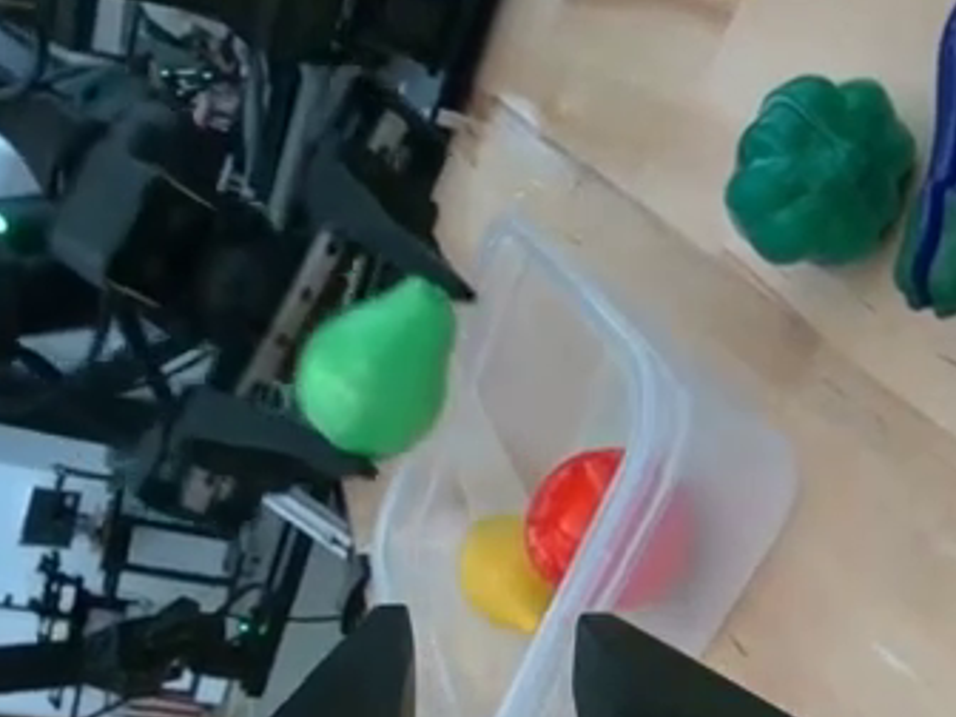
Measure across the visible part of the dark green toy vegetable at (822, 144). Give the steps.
Physical size ≈ 4.6 cm
Edges: (812, 260), (829, 79)
Apparent size = √((829 − 812)² + (260 − 79)²) = 182 px
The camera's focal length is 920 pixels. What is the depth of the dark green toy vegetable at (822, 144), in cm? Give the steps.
Distance from the camera = focal length × physical size / apparent size = 920 × 4.6 / 182 = 23.3 cm
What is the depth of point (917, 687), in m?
0.222
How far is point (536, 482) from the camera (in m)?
0.438
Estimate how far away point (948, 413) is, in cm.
22.7
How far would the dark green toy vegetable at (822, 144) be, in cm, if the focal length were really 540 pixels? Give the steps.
Distance from the camera = focal length × physical size / apparent size = 540 × 4.6 / 182 = 13.6 cm
